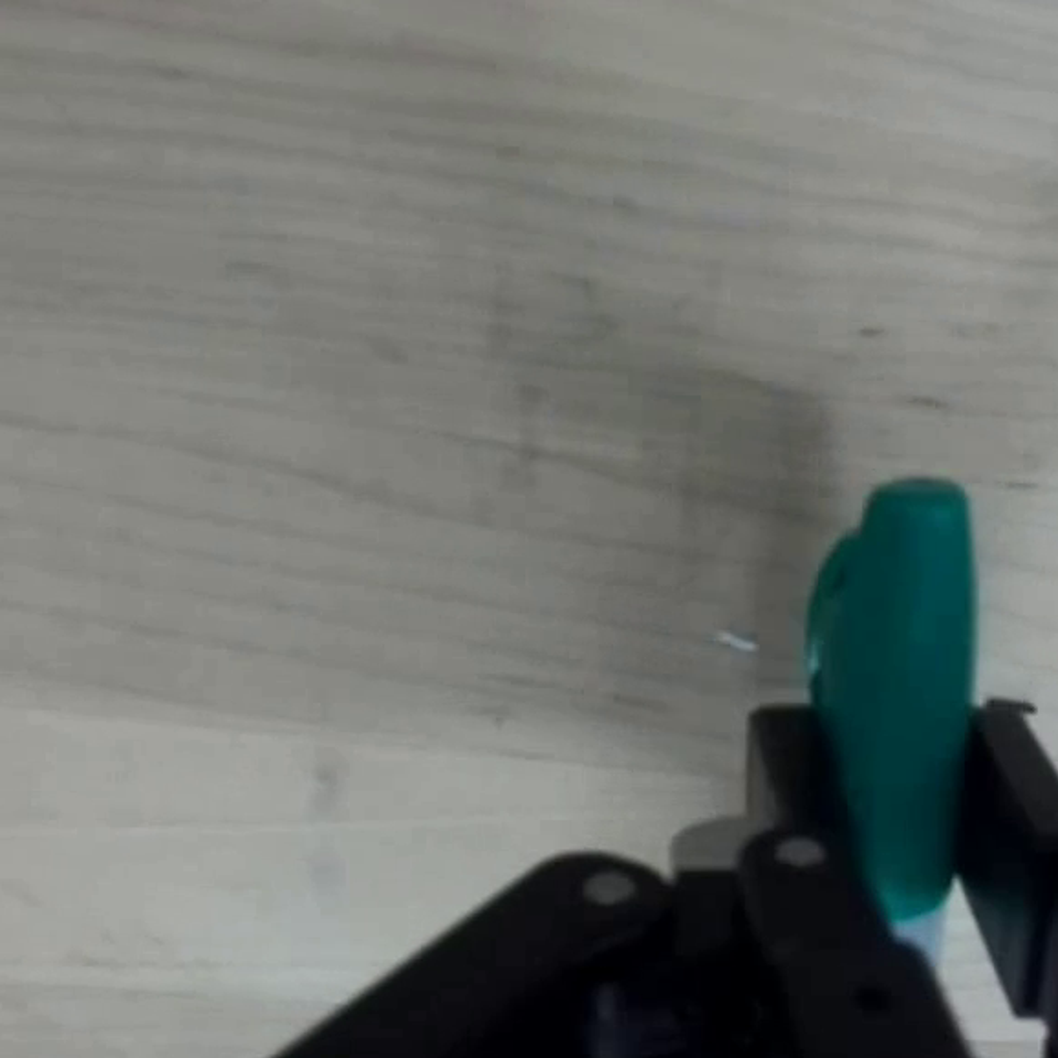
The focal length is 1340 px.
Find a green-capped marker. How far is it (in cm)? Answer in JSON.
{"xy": [890, 615], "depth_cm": 15.3}
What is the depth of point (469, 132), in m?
0.152
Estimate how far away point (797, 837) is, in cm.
12.8
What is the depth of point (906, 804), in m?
0.157
